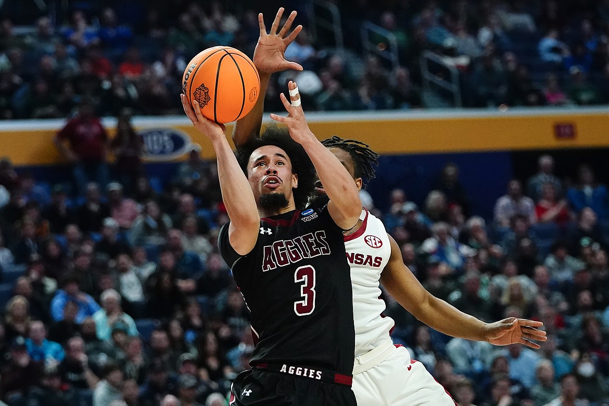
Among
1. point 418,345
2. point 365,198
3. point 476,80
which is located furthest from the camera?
point 476,80

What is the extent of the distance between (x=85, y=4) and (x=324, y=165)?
1413cm

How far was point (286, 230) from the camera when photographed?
4699 millimetres

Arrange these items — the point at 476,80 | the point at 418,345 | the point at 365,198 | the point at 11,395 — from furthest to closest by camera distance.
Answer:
the point at 476,80, the point at 365,198, the point at 418,345, the point at 11,395

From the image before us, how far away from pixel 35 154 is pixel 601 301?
29.9ft

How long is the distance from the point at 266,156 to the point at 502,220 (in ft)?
37.1

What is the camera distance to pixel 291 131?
14.0ft

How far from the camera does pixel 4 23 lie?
49.6 feet

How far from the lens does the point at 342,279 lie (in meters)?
4.66

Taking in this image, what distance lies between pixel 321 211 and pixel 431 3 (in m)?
15.7

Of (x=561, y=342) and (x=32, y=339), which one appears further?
(x=561, y=342)

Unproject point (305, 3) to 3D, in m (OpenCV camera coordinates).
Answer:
(0.02, -4.24, 18.97)

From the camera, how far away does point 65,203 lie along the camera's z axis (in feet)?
43.1

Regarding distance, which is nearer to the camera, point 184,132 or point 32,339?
point 32,339

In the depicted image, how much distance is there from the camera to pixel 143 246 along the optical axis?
40.0 feet

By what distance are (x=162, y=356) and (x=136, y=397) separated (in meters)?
0.80

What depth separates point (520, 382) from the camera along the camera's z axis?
10.9 meters

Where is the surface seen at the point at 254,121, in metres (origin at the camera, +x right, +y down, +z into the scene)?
(-0.30, -0.49, 5.29)

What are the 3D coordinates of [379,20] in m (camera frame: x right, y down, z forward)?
(1.61, -3.89, 19.08)

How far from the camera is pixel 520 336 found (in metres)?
5.11

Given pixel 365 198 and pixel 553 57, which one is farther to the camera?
pixel 553 57

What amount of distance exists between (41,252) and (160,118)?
4.61 metres

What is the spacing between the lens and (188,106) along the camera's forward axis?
4.52 meters
